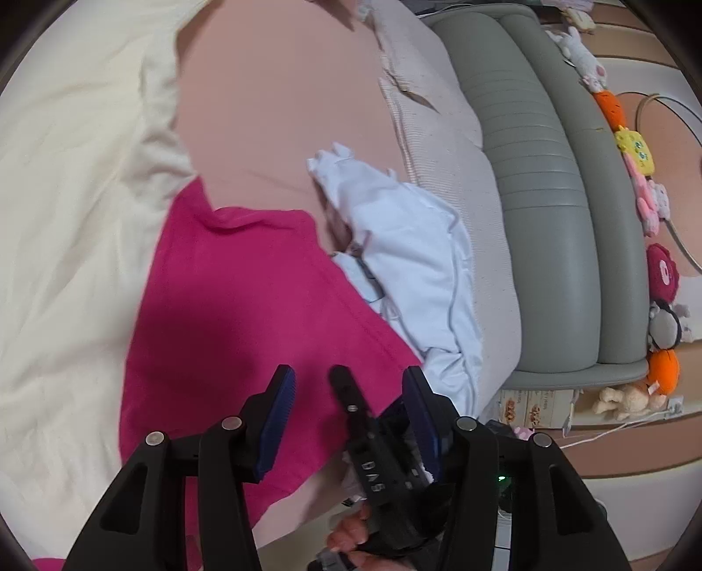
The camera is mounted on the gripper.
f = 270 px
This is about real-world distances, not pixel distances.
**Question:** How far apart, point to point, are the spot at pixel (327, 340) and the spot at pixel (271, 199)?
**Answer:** Straight line: 5.0 inches.

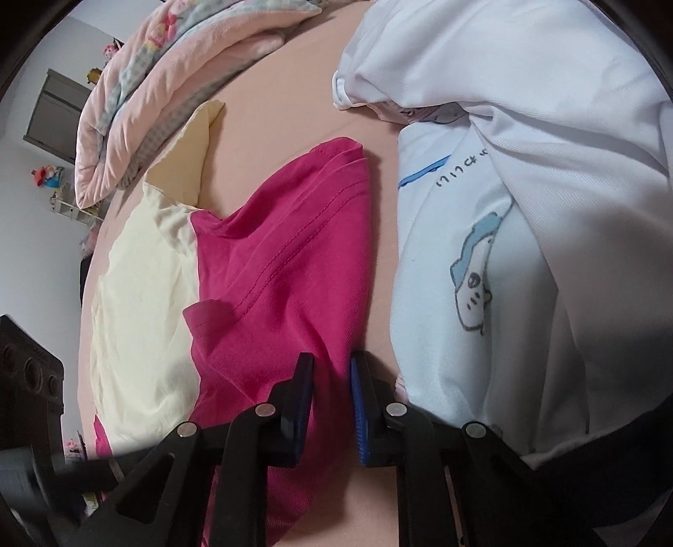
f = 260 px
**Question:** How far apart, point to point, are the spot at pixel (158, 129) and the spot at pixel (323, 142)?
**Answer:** Straight line: 27.3 inches.

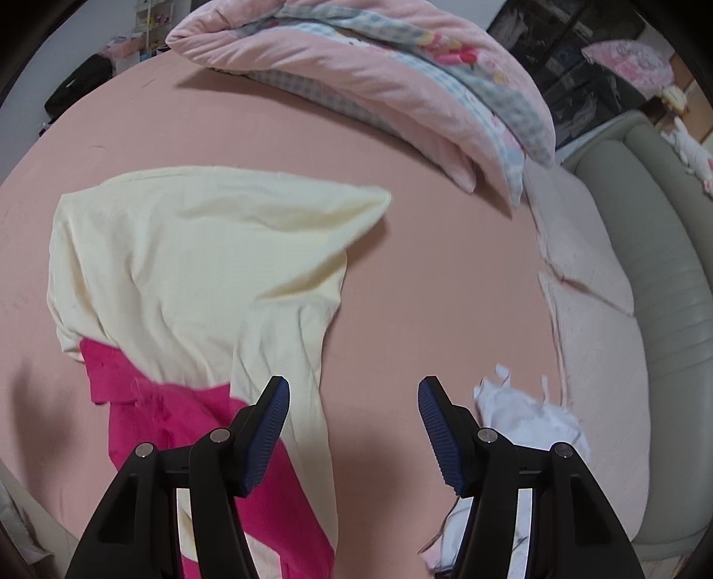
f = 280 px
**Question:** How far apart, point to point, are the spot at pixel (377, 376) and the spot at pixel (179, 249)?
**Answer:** Straight line: 11.5 inches.

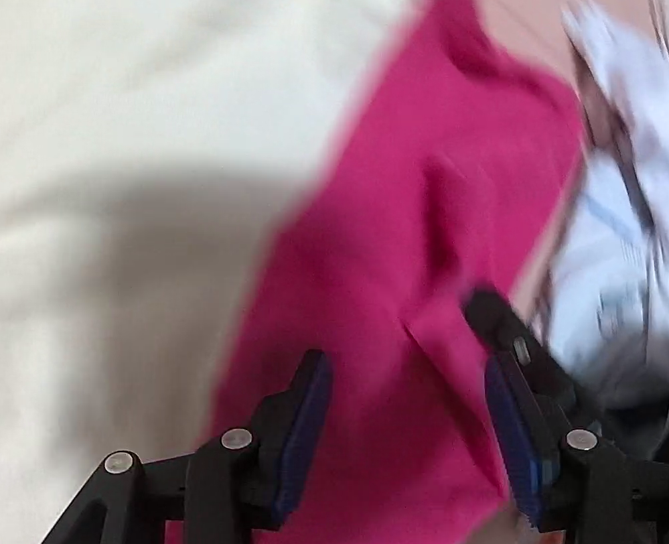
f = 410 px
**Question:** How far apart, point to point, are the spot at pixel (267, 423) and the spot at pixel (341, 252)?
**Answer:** Straight line: 2.5 inches.

